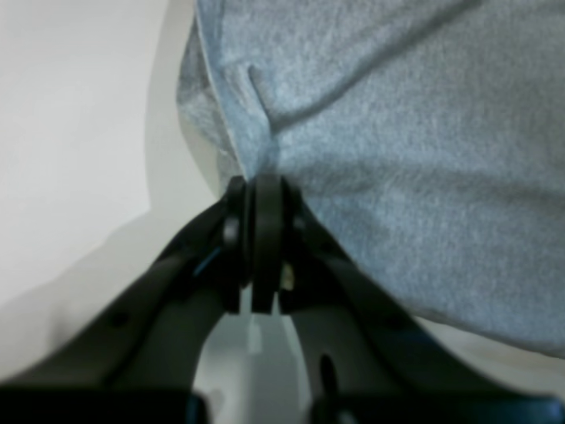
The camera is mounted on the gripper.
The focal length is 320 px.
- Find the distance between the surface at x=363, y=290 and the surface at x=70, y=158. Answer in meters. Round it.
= 0.12
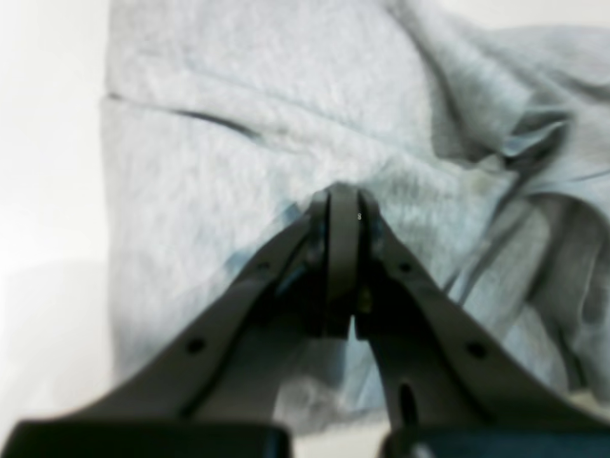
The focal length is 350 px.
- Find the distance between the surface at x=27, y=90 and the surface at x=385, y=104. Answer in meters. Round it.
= 0.12
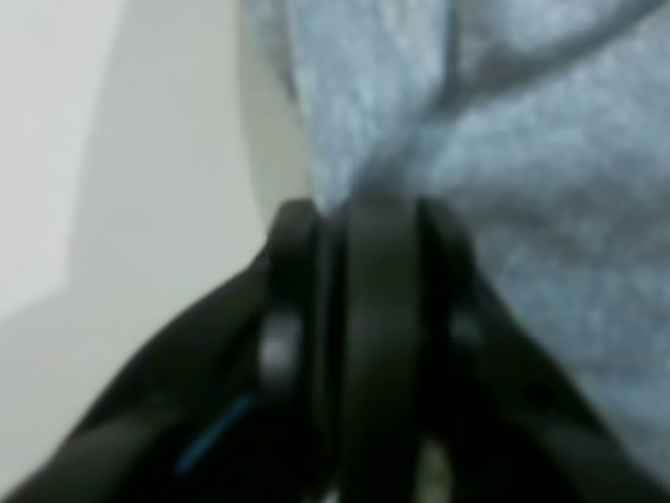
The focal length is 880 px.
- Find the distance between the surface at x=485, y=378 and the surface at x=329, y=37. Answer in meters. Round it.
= 0.07
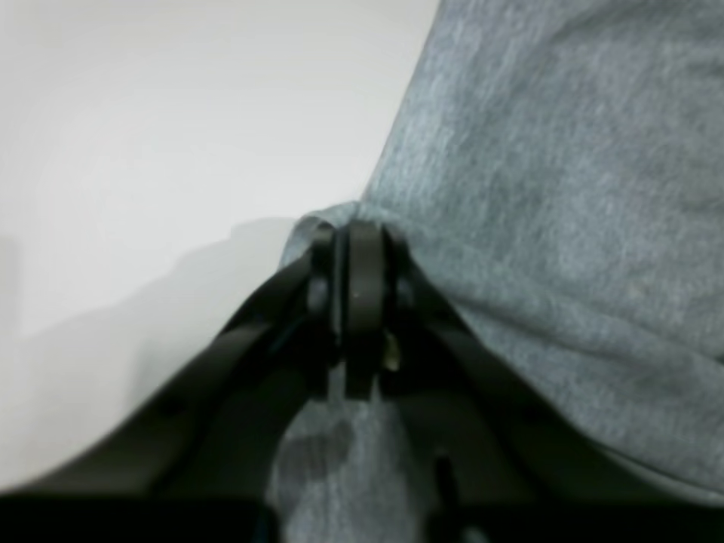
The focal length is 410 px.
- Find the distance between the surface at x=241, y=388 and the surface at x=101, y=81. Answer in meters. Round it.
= 0.12
